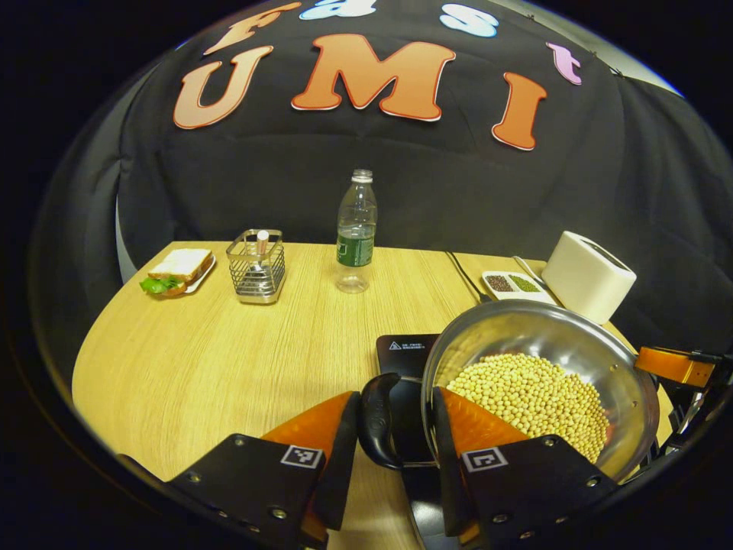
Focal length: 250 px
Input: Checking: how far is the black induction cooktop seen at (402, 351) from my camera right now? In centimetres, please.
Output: 24.6 cm
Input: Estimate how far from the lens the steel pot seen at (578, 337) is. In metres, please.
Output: 0.200 m
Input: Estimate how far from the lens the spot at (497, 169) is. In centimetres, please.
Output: 53.6 cm
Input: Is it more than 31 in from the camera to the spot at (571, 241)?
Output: No
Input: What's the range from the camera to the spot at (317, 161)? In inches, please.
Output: 21.3 in
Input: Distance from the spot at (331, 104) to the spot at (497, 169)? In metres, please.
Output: 0.470 m
